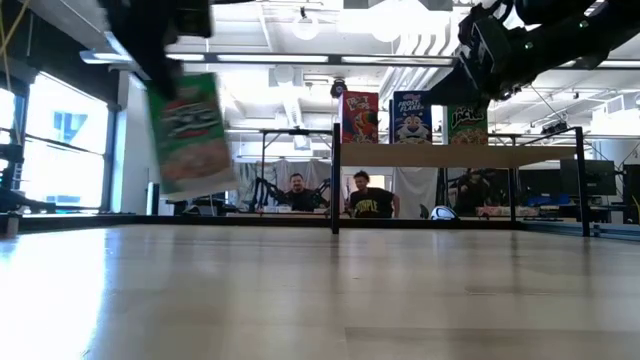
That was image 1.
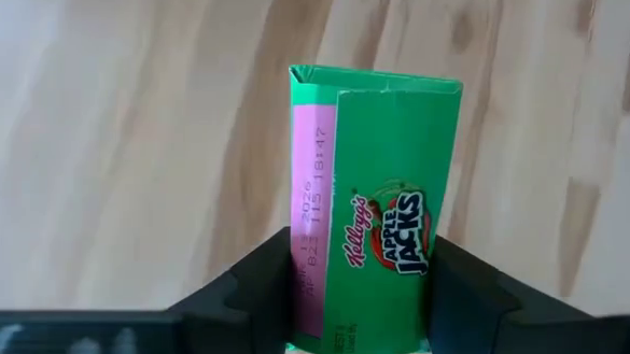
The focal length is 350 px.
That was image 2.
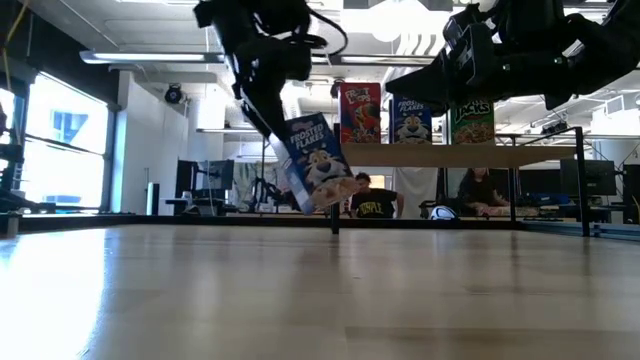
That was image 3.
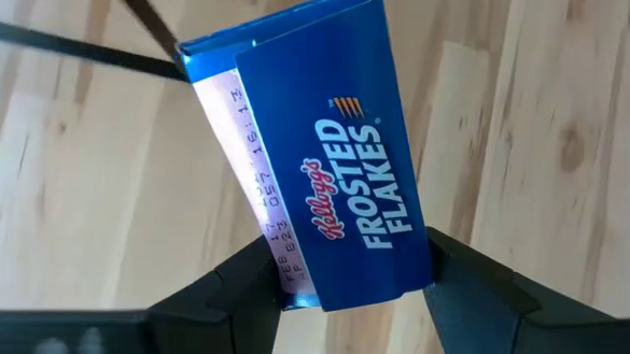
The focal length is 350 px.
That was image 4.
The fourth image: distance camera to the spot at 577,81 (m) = 0.251
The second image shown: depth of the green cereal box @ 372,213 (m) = 0.079
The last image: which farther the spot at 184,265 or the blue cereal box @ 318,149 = spot at 184,265
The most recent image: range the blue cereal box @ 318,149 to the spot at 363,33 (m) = 0.025
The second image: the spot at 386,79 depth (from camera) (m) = 0.076
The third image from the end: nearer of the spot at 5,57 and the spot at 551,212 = spot at 5,57
